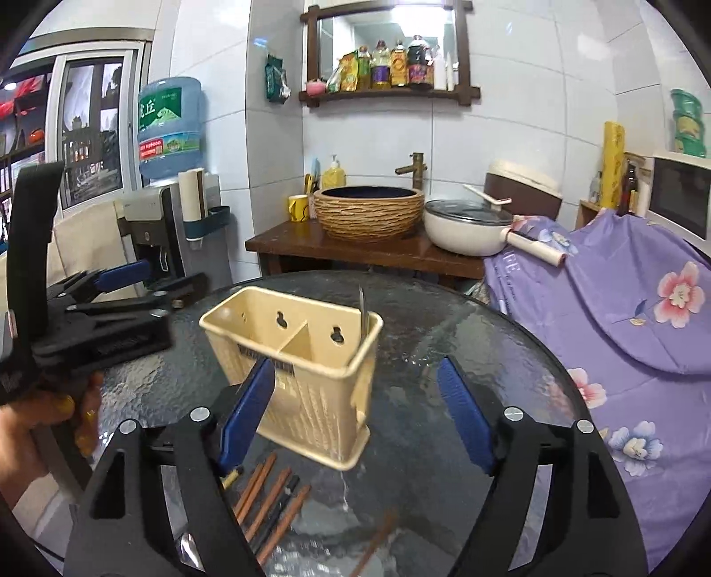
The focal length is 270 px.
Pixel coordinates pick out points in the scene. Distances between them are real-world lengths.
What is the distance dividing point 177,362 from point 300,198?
34.85 inches

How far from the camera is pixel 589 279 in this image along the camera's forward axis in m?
0.51

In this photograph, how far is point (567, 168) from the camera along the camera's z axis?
809 millimetres

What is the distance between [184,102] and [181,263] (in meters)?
0.58

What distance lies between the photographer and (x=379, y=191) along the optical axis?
1042 millimetres

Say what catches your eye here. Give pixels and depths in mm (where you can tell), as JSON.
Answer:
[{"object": "spoon", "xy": [362, 310]}, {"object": "beige two-compartment utensil holder", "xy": [310, 377], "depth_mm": 170}]

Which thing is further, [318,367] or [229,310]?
[229,310]

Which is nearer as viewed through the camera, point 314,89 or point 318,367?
point 318,367

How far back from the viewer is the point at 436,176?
1.04 metres

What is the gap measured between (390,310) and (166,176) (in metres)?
0.90

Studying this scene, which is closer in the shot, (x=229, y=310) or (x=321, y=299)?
(x=229, y=310)

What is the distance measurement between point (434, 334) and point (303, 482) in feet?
1.02

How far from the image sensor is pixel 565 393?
0.29 meters

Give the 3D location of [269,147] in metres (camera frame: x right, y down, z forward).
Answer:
(-0.335, -0.543, 0.932)

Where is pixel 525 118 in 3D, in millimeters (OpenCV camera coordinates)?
(690, -681, 790)

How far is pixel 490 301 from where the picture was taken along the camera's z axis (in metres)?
0.68

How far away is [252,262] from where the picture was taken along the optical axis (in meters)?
1.03

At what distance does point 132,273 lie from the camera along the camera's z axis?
0.589 feet
